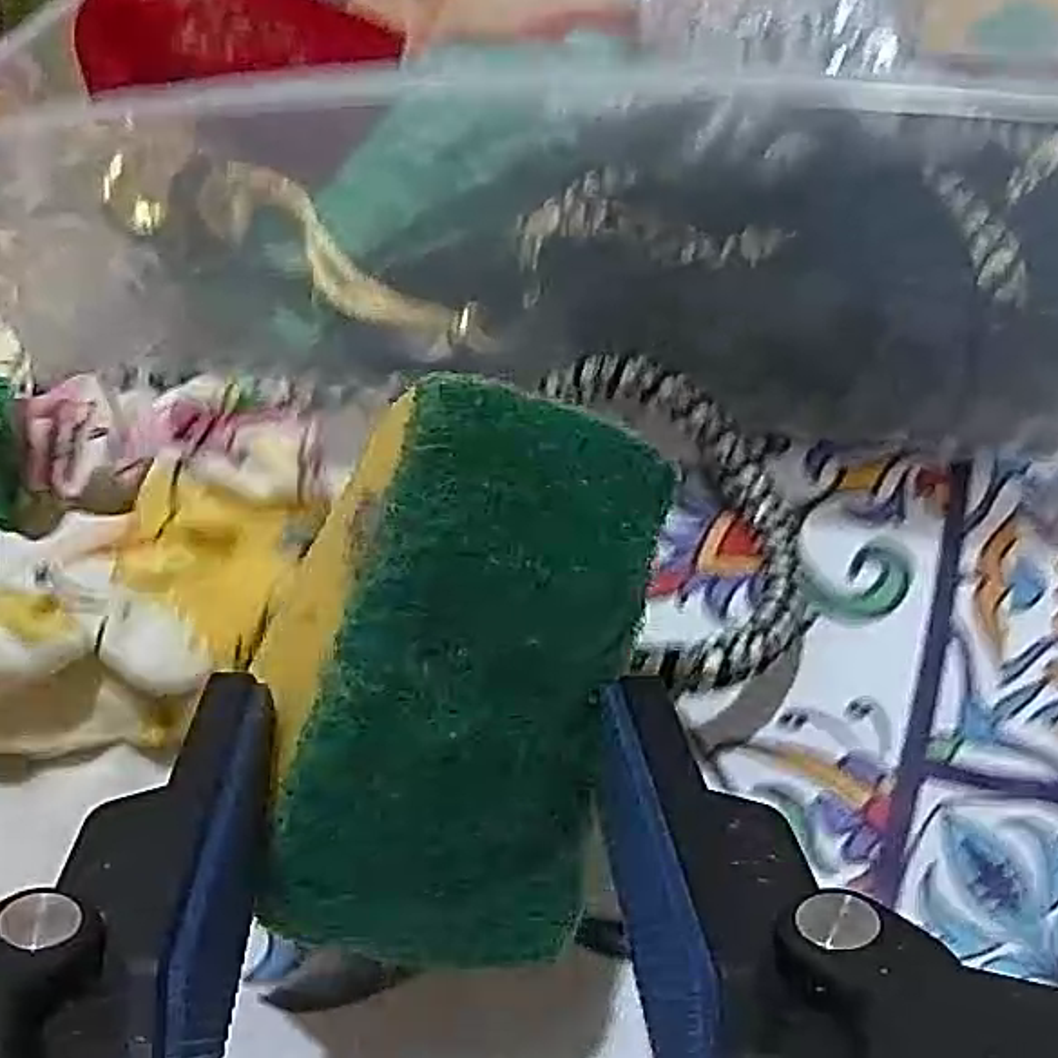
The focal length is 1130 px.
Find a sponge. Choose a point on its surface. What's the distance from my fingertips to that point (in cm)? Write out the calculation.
Where the fingertips would meet: pixel (433, 750), depth ≈ 12.9 cm
Sponge: pixel (461, 609), depth ≈ 11.3 cm
Ahead = object depth - fingertip depth = 11.3 - 12.9 = -1.6 cm
Right of the fingertips ≈ 0.3 cm
Down from the fingertips ≈ -1.9 cm
Distance = √(ahead² + right² + down²) = √((-1.6)² + 0.3² + (-1.9)²) = 2.5 cm
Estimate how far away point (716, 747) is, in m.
0.151
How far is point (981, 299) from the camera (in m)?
0.149
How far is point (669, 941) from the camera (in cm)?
8.2
